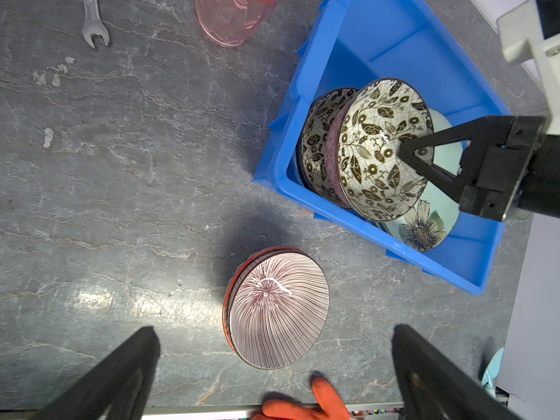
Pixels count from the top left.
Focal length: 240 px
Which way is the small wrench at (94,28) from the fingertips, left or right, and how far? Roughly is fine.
left 16 centimeters

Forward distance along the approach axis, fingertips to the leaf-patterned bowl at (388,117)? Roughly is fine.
19 centimeters

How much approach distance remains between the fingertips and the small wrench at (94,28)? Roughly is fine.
20 centimeters

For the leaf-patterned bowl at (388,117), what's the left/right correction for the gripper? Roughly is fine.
right 13 centimeters

